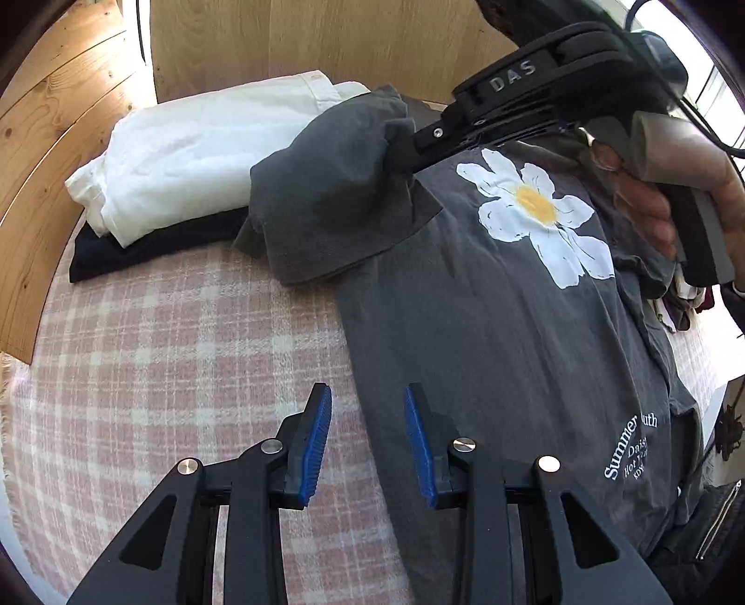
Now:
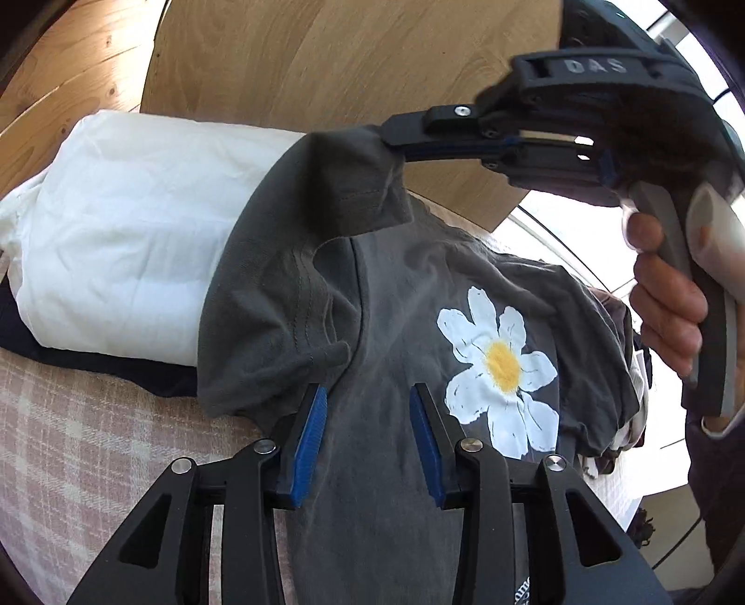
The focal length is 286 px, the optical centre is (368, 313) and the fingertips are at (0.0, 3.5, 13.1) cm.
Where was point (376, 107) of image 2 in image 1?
[350, 42]
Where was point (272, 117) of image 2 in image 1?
[272, 71]
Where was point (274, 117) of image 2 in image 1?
[273, 71]
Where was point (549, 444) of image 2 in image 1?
[606, 272]
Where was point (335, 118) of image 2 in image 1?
[322, 60]
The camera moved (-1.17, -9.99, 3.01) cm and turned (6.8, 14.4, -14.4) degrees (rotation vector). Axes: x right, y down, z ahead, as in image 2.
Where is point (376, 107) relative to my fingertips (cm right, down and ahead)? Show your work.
In image 1: (350, 42)
Lens distortion: too large to triangulate
Depth ≈ 23.3 cm
Right of the camera ≈ 0.9 cm
Down from the camera ≈ -20.8 cm
Offset = (right, down, depth) - fingertips = (0.9, -20.8, 23.3) - (0.0, 3.5, 13.1) = (0.9, -24.3, 10.2) cm
Between the fingers? no
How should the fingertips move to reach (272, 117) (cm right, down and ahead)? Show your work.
In image 1: (272, 71)
Lens distortion: too large to triangulate
Depth ≈ 22.3 cm
Right of the camera ≈ -9.5 cm
Down from the camera ≈ -19.5 cm
Offset = (right, down, depth) - fingertips = (-9.5, -19.5, 22.3) - (0.0, 3.5, 13.1) = (-9.5, -23.0, 9.2) cm
Between the fingers? no
